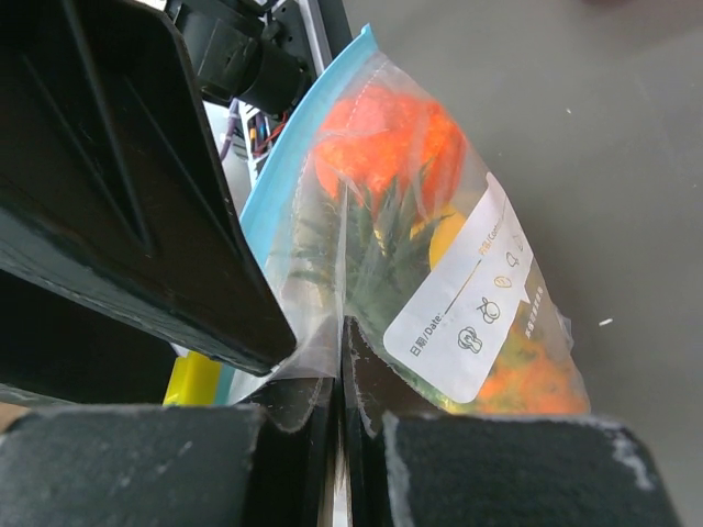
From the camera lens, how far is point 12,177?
0.06 metres

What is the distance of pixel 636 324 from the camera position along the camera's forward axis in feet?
0.84

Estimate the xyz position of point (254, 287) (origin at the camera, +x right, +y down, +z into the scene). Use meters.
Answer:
(-0.021, 0.004, 0.091)

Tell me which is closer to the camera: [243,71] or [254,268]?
[254,268]

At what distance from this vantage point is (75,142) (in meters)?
0.08

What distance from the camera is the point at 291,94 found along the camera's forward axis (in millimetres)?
425

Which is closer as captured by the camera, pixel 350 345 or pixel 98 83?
pixel 98 83

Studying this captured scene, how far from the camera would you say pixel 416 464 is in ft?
0.10

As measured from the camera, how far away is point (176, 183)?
9.1cm

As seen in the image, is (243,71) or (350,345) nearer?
(350,345)

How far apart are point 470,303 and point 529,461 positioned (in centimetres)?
15.3

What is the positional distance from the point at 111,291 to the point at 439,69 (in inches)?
13.62

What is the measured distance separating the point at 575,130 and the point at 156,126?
27.8 cm

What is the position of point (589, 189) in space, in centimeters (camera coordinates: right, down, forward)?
(15.5, -5.1, 27.8)

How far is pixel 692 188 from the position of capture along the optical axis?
244 mm

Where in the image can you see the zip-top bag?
(387, 144)

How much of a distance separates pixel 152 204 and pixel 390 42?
0.37 meters

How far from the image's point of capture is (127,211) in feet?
0.24
